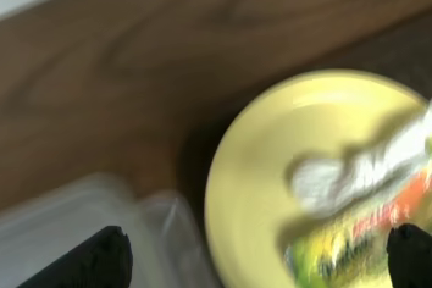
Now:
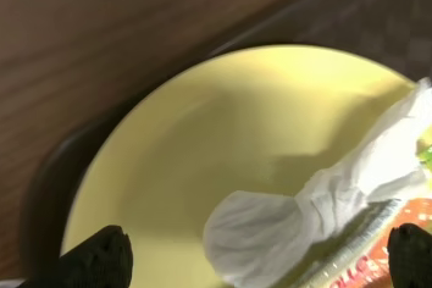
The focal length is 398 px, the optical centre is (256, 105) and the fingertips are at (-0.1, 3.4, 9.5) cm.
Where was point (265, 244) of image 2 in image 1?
[328, 188]
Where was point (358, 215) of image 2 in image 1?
[386, 176]
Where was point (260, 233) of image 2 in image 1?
[325, 182]
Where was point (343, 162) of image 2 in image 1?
[379, 146]
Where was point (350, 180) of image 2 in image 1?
[383, 156]
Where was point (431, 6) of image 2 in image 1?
out of view
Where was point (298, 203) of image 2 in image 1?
[349, 167]
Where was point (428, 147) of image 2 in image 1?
out of view
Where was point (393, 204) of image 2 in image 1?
[408, 173]
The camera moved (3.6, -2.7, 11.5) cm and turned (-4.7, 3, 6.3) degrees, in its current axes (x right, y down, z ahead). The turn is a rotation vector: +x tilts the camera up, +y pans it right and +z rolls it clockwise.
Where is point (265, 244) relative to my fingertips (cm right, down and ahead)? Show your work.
Same point in image 1: (328, 188)
Lens distortion: small
Corrected for the turn = (328, 188) rotated by (4.7, -3, -6.3) degrees = (313, 147)
Parallax in y = 147 − 244 = -97 px
Pixels from centre = 147 − 105 = 42 px
Depth = (focal length × move down − pixels from centre × move ahead) / parallax = (398 × (-2.7) − 42 × 11.5) / (-97) = (-1074.6 − 483) / (-97) = -1557.6 / (-97) = 16.1 cm
Right of the camera = (x − centre x) × depth / focal length = (265 − 256) × 16.1 / 398 = 0.4 cm
Down from the camera = (y − centre y) × depth / focal length = (244 − 105) × 16.1 / 398 = 5.6 cm
From the fingertips = (right, down, depth) − fingertips = (0.4, 5.6, 16.1) − (-0.1, 3.4, 9.5) = (0.5, 2.2, 6.6) cm
Between the fingers? no
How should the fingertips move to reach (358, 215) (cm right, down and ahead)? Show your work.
Same point in image 1: (386, 176)
Lens distortion: small
Corrected for the turn = (386, 176) rotated by (4.7, -3, -6.3) degrees = (367, 129)
Parallax in y = 129 − 215 = -86 px
Pixels from centre = 129 − 105 = 24 px
Depth = (focal length × move down − pixels from centre × move ahead) / parallax = (398 × (-2.7) − 24 × 11.5) / (-86) = (-1074.6 − 276) / (-86) = -1350.6 / (-86) = 15.7 cm
Right of the camera = (x − centre x) × depth / focal length = (358 − 256) × 15.7 / 398 = 4.0 cm
Down from the camera = (y − centre y) × depth / focal length = (215 − 105) × 15.7 / 398 = 4.3 cm
From the fingertips = (right, down, depth) − fingertips = (4.0, 4.3, 15.7) − (-0.1, 3.4, 9.5) = (4.1, 0.9, 6.2) cm
Between the fingers? no
